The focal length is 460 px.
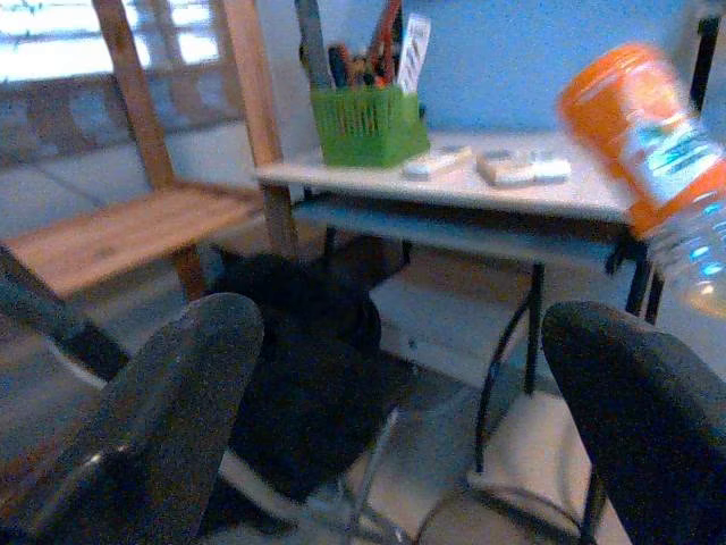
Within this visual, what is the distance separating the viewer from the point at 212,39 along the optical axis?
110.6cm

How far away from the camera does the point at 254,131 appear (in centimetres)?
78.5

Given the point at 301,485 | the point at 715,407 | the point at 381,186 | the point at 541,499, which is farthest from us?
the point at 541,499

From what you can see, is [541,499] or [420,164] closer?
[420,164]

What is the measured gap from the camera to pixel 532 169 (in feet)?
1.78

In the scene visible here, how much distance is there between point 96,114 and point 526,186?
91.2 cm

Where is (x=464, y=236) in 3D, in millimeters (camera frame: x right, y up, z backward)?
(130, 46, -592)

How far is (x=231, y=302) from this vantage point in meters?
0.10

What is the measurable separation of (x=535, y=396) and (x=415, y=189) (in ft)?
2.24

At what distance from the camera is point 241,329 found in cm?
9.1

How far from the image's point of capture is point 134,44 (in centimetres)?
98.6

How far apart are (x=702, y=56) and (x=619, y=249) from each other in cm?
37.3

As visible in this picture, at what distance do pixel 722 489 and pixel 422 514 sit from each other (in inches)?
37.45

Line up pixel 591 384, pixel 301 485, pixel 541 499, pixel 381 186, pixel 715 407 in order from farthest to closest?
pixel 541 499 > pixel 381 186 > pixel 301 485 > pixel 591 384 > pixel 715 407

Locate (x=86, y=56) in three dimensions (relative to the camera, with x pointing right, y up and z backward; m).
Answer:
(-0.575, 0.448, -0.937)

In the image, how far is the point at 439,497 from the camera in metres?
0.92

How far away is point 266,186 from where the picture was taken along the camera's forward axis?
0.80m

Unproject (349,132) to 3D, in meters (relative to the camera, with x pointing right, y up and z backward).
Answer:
(-0.022, 0.216, -0.703)

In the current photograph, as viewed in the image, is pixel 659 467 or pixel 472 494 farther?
pixel 472 494

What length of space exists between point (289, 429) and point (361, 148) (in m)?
0.42

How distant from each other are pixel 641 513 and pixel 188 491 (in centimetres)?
7.2

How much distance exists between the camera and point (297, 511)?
49.4 cm
